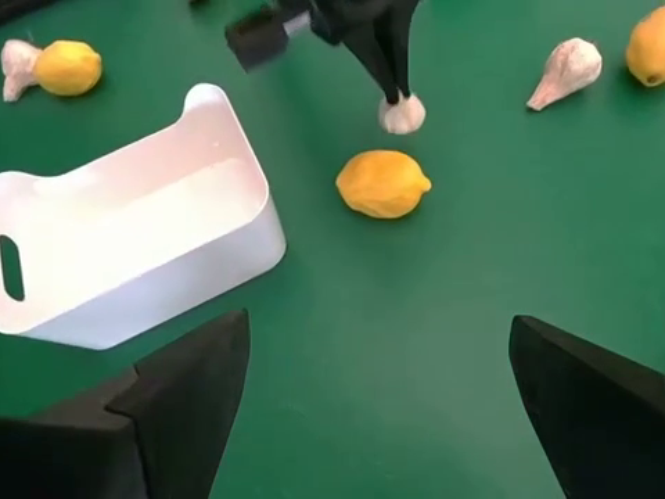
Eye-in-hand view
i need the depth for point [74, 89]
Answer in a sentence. The camera is separated from point [74, 89] by 47.3 centimeters.
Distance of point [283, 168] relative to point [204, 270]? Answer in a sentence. distance from point [204, 270] to point [283, 168] is roughly 13.2 centimeters
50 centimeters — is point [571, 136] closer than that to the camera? yes
